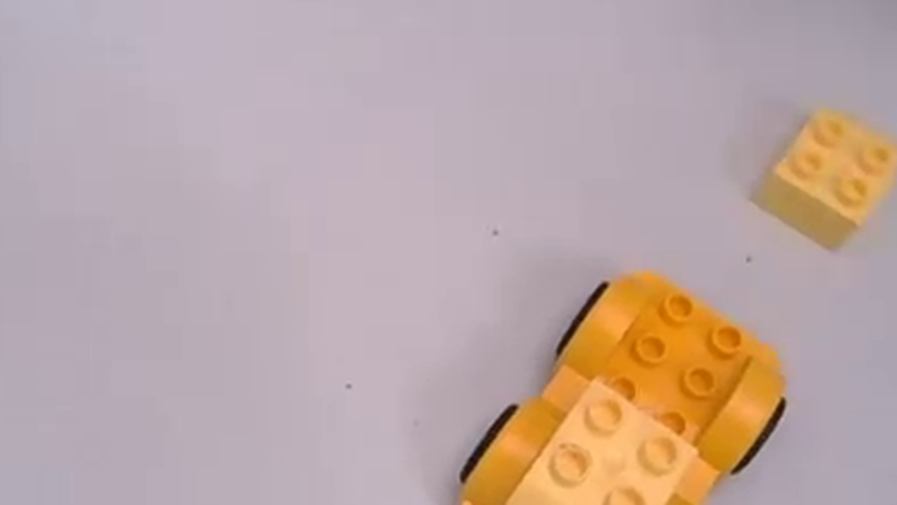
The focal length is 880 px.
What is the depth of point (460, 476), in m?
0.26
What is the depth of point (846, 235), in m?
0.28
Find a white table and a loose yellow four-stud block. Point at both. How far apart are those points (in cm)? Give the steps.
White table: pixel (129, 276), depth ≈ 28.1 cm
Loose yellow four-stud block: pixel (821, 185), depth ≈ 28.2 cm
Gap across the image ≈ 22.4 cm
Depth gap = 28.2 − 28.1 = 0.1 cm
Straight-line distance = √(gap across the image² + depth gap²) = √(22.4² + 0.1²) = 22.4 cm
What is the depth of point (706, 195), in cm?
30.2
